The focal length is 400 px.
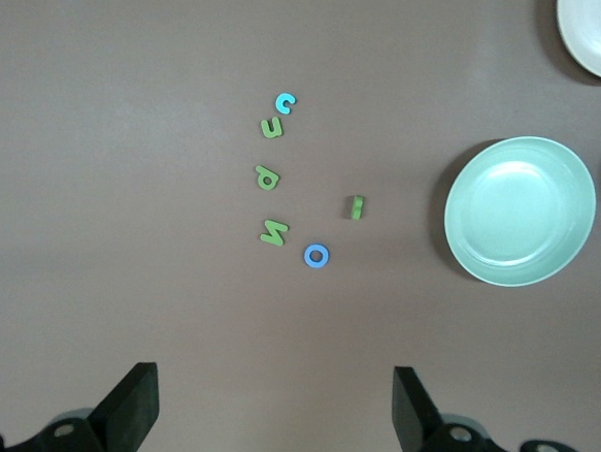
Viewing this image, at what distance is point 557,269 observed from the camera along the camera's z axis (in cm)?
53.6

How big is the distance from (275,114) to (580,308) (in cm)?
51.4

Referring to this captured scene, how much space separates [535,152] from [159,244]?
513 millimetres

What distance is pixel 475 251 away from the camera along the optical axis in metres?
0.545

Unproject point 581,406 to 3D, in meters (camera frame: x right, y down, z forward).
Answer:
(0.431, 0.276, 0.601)

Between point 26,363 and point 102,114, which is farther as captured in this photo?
point 26,363

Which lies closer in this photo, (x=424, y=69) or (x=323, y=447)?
(x=424, y=69)

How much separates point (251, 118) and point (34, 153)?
11.34 inches

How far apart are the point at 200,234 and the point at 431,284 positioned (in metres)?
0.329

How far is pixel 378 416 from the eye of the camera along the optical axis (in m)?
0.600

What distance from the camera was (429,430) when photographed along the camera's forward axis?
0.367 feet

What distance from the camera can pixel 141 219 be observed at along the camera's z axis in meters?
0.540

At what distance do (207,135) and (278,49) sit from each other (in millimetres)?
141

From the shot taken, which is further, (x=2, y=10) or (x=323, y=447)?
(x=323, y=447)

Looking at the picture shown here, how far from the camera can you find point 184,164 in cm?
52.7

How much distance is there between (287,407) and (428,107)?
1.545 ft

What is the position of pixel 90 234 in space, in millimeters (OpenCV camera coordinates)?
(-287, 12, 543)

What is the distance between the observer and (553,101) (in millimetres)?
517

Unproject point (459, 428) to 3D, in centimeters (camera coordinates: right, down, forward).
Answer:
(4.2, 5.4, 10.4)

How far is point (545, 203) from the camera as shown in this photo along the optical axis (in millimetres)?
535

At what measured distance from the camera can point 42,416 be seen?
0.594 meters
